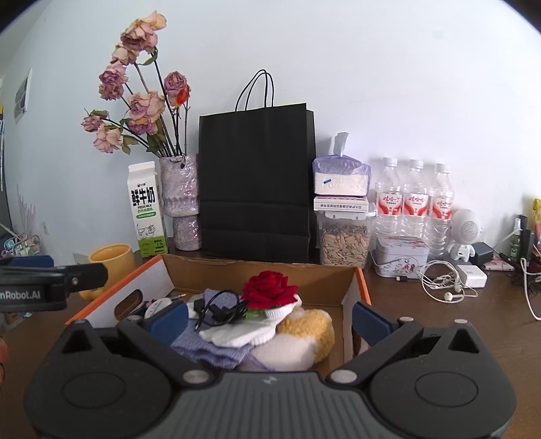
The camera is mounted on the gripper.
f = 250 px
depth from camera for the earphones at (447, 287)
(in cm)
Looks like 37.9 cm.
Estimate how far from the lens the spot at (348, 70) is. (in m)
I'd estimate 0.452 m.
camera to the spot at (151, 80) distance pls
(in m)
Roughly 0.591 m.
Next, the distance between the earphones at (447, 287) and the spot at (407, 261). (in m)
Roughly 0.096 m.
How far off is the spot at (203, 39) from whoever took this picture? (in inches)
Maybe 20.0 in.
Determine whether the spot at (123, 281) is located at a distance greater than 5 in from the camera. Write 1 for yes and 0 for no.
1
